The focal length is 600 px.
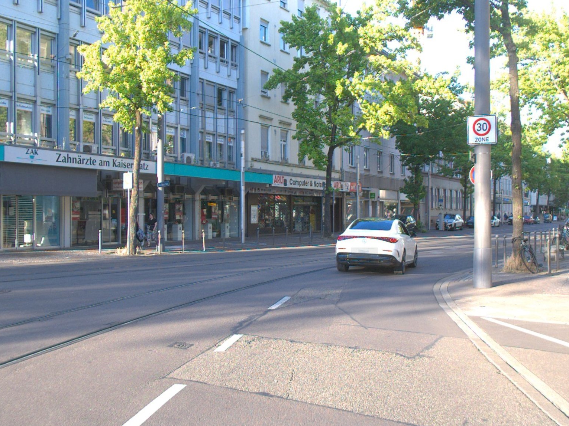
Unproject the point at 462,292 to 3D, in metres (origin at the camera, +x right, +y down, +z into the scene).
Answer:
(3.64, 1.56, 12.35)

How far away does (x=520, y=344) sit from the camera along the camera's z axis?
7.45 meters

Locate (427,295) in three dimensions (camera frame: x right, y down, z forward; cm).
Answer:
(285, 157, 1196)

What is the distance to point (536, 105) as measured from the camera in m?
34.4

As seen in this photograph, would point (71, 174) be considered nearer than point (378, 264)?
No

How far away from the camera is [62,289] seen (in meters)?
12.0

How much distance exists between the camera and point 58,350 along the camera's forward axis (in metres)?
6.76

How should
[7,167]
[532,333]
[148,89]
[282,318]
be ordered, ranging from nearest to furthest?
[532,333] → [282,318] → [7,167] → [148,89]

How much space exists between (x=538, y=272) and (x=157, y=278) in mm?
9766

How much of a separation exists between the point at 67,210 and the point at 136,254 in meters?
4.60

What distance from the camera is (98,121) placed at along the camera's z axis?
1150 inches

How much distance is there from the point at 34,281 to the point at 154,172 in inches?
584

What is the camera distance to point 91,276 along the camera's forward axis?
15.3 m

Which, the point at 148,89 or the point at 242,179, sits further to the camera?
the point at 242,179

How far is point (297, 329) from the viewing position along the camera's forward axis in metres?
8.23

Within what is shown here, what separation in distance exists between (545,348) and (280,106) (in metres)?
36.9

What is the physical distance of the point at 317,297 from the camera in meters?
11.4

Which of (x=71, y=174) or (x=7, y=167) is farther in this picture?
(x=71, y=174)

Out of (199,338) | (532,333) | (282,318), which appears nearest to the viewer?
(199,338)

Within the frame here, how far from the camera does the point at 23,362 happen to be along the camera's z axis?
243 inches

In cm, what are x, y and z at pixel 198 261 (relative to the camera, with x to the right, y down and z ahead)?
(-290, 158, 2028)

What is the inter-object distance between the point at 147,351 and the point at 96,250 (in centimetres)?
2027

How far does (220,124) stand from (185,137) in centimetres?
360
